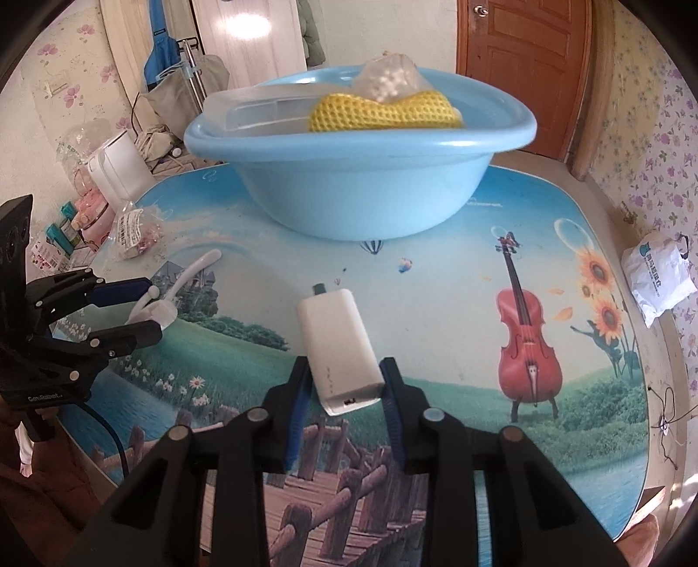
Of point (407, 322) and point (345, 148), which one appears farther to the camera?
point (407, 322)

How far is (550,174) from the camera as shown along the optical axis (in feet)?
3.76

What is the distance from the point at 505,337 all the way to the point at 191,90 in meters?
0.77

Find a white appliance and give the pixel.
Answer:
(117, 166)

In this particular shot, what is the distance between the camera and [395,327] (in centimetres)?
14.5

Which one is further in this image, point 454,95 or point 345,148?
point 454,95

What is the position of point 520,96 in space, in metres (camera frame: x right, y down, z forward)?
(1.024, -1.159, 0.985)

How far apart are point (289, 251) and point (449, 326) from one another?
0.388 ft

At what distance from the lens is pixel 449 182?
0.412ft

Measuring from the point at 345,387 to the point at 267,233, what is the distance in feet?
0.47

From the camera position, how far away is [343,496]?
97 mm

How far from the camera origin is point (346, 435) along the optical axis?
115 millimetres

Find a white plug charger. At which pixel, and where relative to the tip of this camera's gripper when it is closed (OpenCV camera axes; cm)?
(337, 349), offset (-0.5, -1.1, -0.8)

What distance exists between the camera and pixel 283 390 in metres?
0.09

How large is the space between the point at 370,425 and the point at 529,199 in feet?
0.81

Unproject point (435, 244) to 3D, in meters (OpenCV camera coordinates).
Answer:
(0.063, -0.035, 0.179)

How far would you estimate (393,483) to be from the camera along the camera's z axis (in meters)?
0.10

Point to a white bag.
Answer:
[659, 275]

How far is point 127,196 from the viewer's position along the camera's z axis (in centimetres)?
40.4

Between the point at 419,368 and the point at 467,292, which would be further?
the point at 467,292
